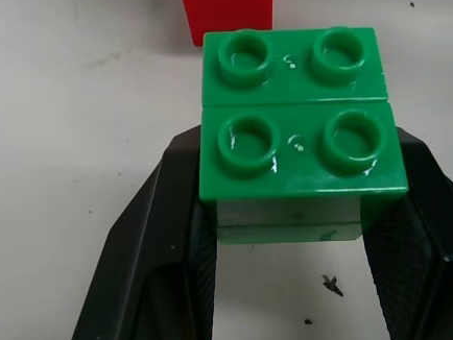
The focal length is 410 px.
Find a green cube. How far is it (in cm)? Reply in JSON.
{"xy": [302, 159], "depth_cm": 6.9}
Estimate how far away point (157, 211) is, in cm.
6.6
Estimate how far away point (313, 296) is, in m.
0.10
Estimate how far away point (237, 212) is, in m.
0.07
